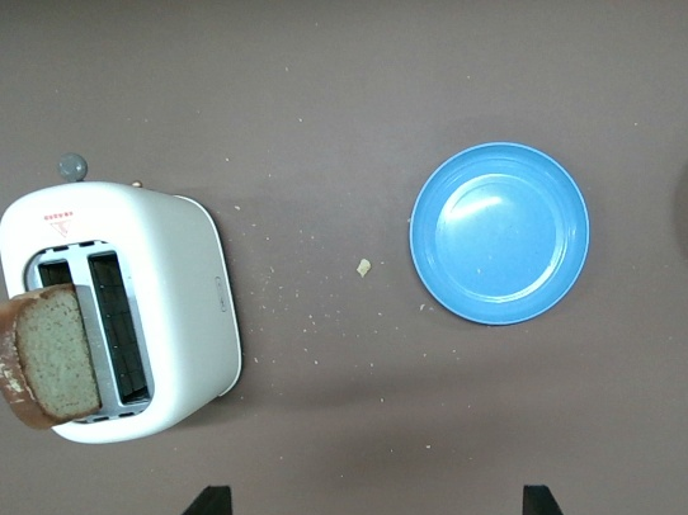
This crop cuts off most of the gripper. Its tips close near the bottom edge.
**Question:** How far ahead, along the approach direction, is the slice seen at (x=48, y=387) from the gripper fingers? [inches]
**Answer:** Approx. 7.7 inches.

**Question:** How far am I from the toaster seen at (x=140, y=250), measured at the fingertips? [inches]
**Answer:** Approx. 13.3 inches.

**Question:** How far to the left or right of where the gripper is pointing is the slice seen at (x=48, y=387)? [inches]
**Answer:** Left: 10.2 inches.

